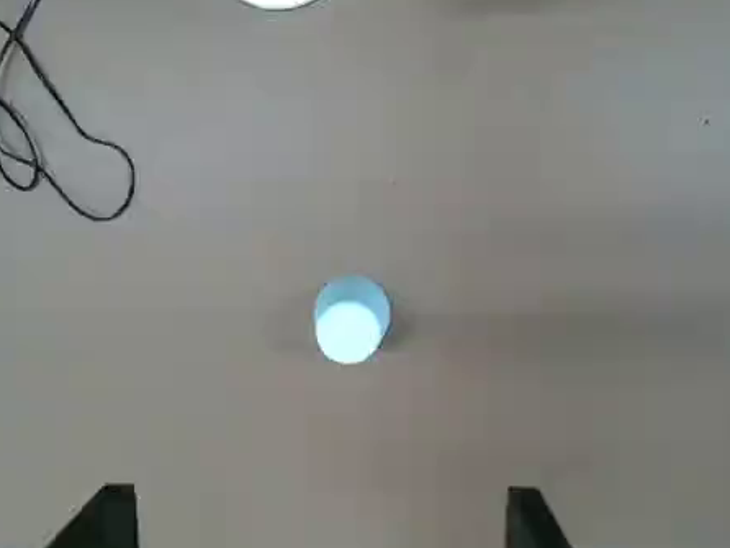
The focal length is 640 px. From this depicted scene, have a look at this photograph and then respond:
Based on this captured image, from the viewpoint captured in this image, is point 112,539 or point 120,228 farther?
point 120,228

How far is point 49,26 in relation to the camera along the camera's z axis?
0.602m

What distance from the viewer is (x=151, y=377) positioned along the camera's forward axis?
653mm

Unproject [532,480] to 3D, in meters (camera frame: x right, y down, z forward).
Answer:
(0.176, 0.217, 0.661)

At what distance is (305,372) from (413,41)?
0.339m

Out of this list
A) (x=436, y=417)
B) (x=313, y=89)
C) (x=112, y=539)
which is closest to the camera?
(x=112, y=539)

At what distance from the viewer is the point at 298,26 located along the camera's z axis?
0.597 meters

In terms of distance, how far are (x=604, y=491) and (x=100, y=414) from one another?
1.762ft

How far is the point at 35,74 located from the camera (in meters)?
0.609

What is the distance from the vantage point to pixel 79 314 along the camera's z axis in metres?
0.645

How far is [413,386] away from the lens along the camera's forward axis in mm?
649

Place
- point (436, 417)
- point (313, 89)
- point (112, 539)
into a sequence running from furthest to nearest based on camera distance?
point (436, 417)
point (313, 89)
point (112, 539)

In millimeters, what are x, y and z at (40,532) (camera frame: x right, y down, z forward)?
(-358, 286, 684)

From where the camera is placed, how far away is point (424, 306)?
63.6cm

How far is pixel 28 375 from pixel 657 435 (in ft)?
2.156

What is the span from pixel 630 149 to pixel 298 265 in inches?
13.32

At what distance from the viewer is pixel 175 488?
26.45 inches

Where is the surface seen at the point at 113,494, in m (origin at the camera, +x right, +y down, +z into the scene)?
(-0.054, 0.047, 0.133)

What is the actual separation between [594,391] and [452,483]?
0.575 ft

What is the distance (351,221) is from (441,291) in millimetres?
113

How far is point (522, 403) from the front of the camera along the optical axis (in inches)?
25.54

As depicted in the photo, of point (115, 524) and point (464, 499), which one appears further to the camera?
point (464, 499)

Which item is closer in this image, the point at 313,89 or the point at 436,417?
the point at 313,89
